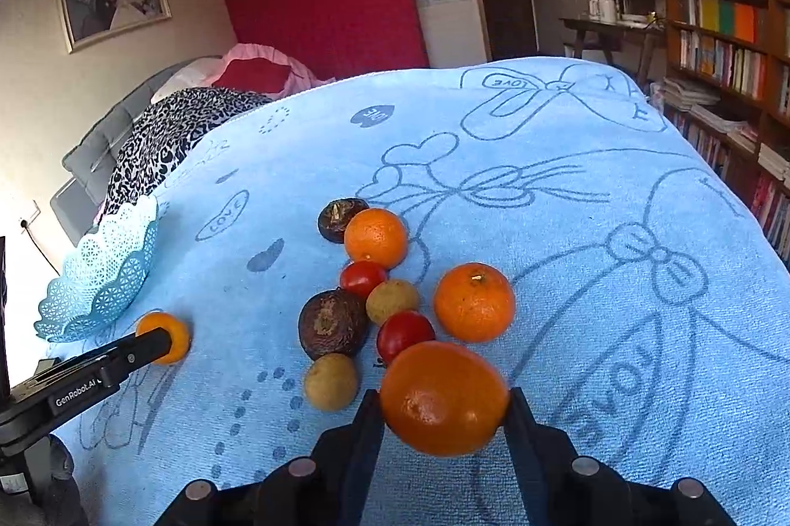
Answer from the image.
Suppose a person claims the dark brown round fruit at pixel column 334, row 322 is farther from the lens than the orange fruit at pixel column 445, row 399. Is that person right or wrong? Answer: Right.
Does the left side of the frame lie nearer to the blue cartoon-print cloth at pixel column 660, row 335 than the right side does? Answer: No.
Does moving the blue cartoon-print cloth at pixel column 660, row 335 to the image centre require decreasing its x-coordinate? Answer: Yes.
